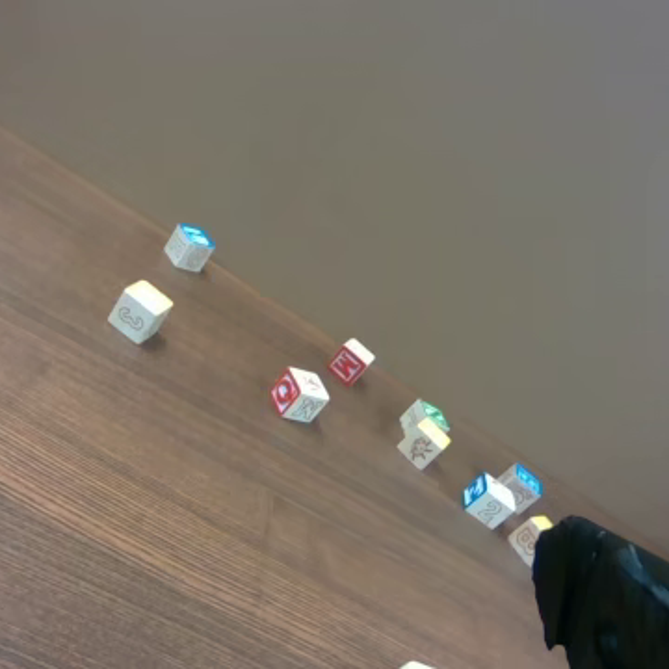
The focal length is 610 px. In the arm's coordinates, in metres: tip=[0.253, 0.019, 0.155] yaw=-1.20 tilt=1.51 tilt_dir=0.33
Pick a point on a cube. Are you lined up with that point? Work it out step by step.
Cube: pixel (142, 307)
Going straight down, the gripper lands: below the image
Gap right in the image: about -0.006 m
Gap up in the image: about 0.309 m
Image right, in the arm's axes = (cos(yaw), sin(yaw)) = (cos(-1.20), sin(-1.20)) = (0.362, -0.932)
Image up, in the arm's axes = (-sin(yaw), cos(yaw)) = (0.932, 0.362)
Move = gap right * image right + gap up * image up = -0.006 * (0.362, -0.932) + 0.309 * (0.932, 0.362) = (0.286, 0.117) m
New position = tip + move = (0.253, 0.019) + (0.286, 0.117) = (0.539, 0.136) m
Distance to move = sqrt(0.286^2 + 0.117^2) = 0.309 m
Lined up (within 0.02 m)? 0.309 >= 0.02, so no
